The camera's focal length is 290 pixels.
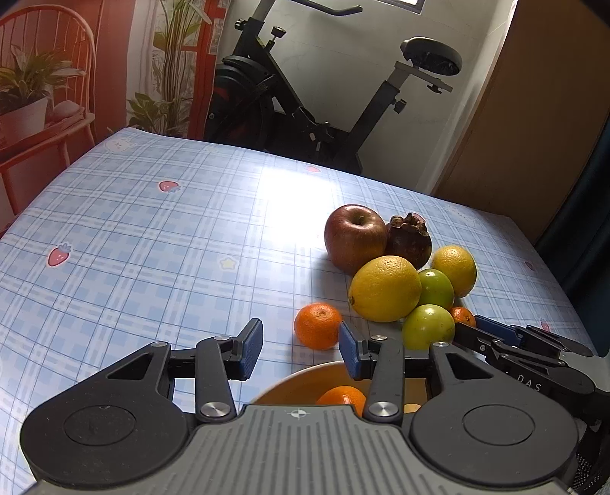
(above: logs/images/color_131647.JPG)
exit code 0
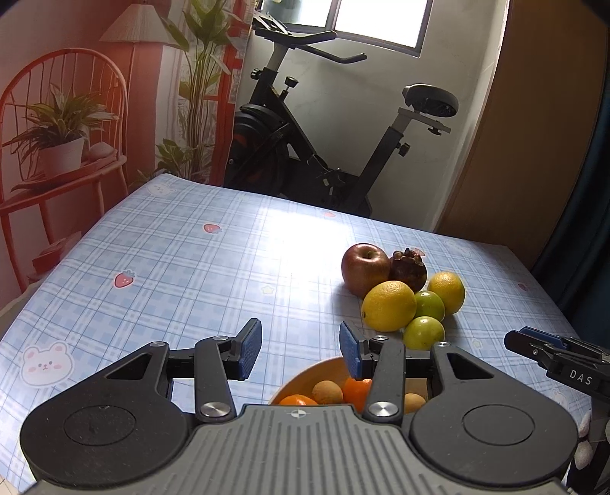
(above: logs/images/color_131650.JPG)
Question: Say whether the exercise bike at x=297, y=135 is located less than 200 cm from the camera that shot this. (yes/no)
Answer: yes

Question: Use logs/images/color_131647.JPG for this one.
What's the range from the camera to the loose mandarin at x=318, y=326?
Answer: ~19.8 cm

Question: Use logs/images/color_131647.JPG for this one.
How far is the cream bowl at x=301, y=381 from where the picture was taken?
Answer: ~16.5 cm

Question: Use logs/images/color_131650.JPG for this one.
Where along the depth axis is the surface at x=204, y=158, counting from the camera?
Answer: ~102.4 cm

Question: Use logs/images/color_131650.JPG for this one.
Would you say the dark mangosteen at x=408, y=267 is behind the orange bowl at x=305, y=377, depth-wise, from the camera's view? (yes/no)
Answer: yes

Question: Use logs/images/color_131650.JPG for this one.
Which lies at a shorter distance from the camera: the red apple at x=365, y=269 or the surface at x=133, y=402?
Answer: the surface at x=133, y=402

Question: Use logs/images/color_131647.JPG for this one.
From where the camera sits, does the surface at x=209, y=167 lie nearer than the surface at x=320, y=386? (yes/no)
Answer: no

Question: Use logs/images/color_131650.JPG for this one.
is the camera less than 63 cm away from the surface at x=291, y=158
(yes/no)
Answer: no

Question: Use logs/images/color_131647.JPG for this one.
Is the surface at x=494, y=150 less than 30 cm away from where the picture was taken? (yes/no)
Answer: no

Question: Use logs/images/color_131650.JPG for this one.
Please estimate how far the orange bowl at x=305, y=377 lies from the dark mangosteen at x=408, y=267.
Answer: ~20.2 cm

